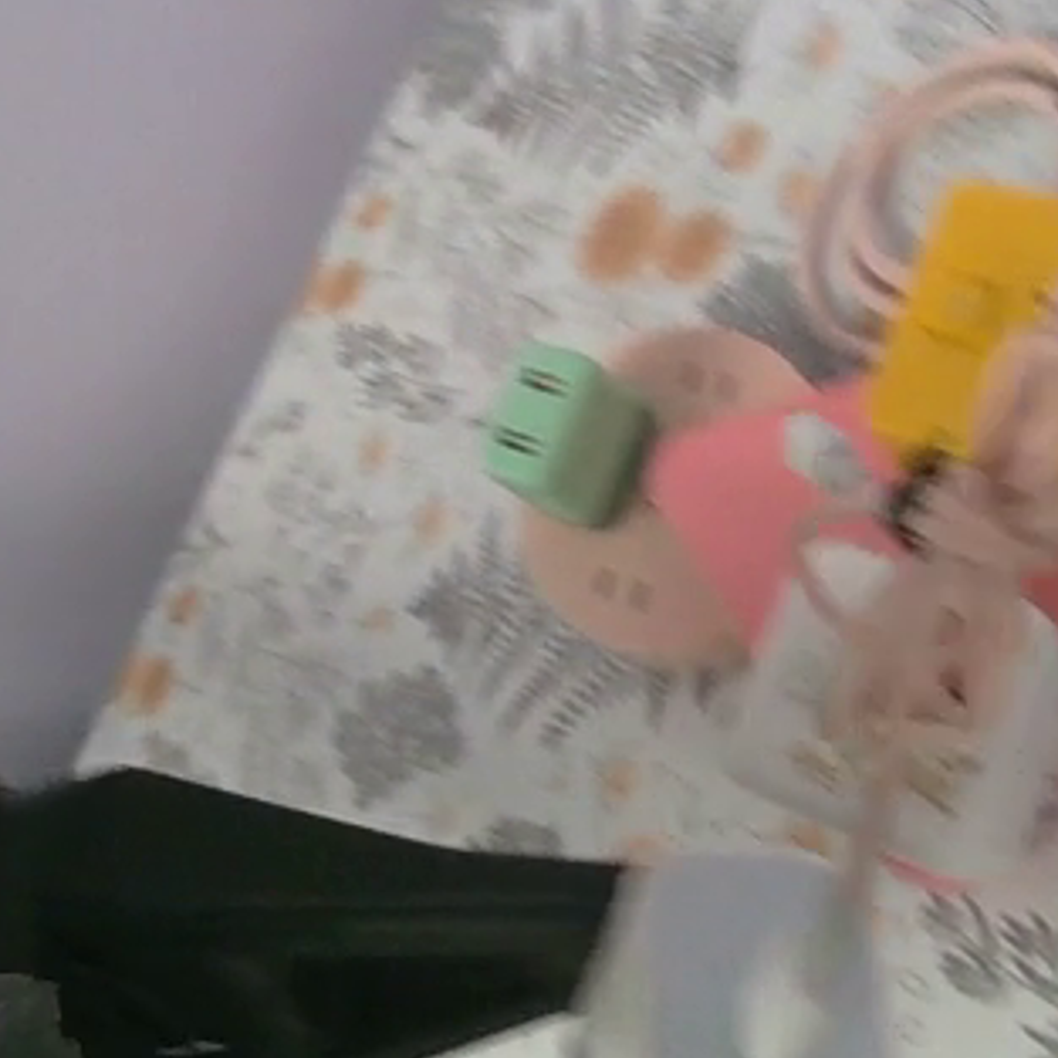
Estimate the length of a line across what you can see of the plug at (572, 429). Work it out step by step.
True size: about 4.2 cm
Opposite edges: (534, 506), (602, 370)
Size in pixels = sqrt((602 - 534)^2 + (506 - 370)^2) = 152 px
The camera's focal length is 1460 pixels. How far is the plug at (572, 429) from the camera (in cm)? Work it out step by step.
Distance from the camera = focal length * true size / size in pixels = 1460 * 4.2 / 152 = 40.3 cm
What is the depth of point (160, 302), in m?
0.720
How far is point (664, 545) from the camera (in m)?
0.419
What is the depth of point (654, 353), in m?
0.445
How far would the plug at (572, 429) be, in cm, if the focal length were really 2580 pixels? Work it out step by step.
Distance from the camera = focal length * true size / size in pixels = 2580 * 4.2 / 152 = 71.3 cm
